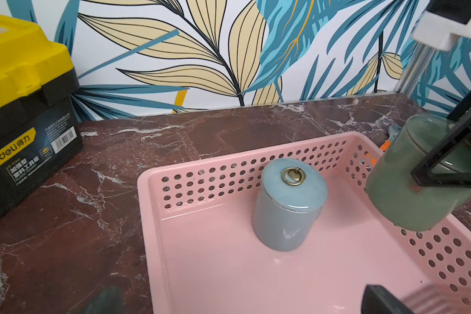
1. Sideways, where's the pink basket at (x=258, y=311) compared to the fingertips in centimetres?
Right 2 cm.
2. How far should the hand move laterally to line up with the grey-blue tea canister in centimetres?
Right 6 cm.
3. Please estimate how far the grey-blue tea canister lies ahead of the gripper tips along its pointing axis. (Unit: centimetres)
About 17 cm.
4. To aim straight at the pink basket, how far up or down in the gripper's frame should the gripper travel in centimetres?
Down 18 cm.
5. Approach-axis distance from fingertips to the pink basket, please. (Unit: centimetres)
About 11 cm.
